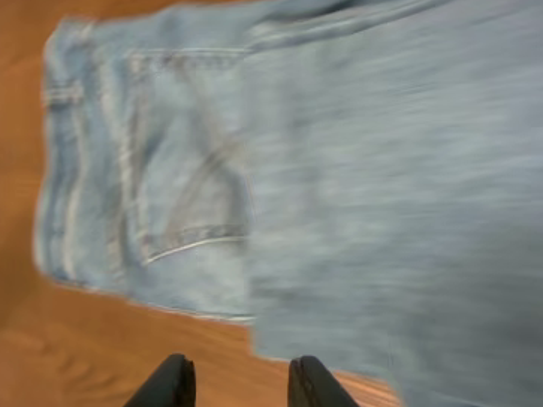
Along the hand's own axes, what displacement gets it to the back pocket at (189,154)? Move the gripper 3.8 centimeters left, 4.3 centimeters down and 26.1 centimeters forward.
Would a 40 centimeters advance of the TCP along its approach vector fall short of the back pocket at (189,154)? no
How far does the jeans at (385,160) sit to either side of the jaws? Estimate: 8.0 centimeters right.
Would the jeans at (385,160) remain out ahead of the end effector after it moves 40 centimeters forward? no
